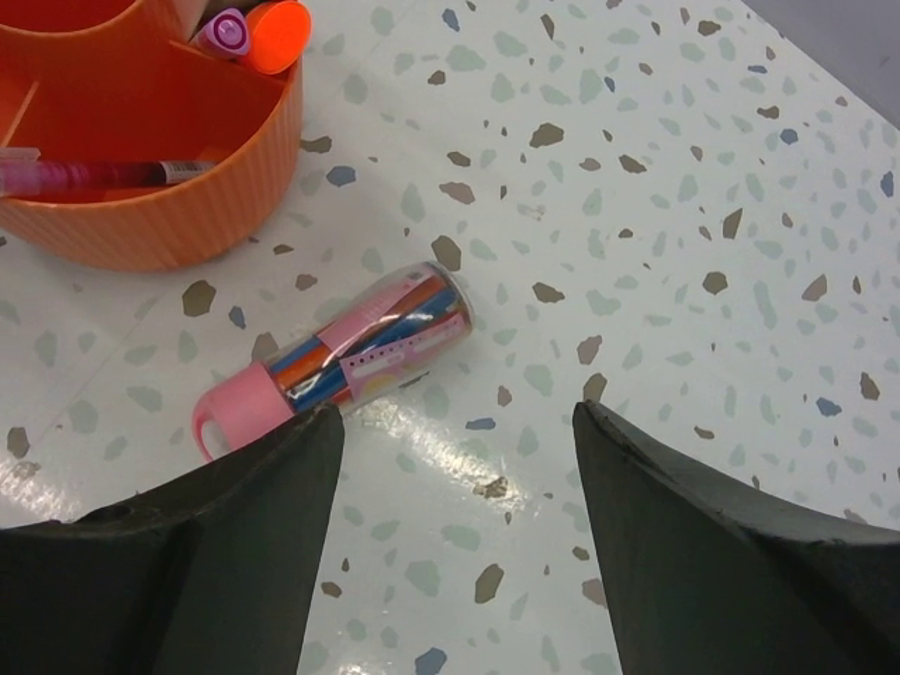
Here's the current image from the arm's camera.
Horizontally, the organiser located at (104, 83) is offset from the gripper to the left.
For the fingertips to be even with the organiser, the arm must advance 0.102 metres.
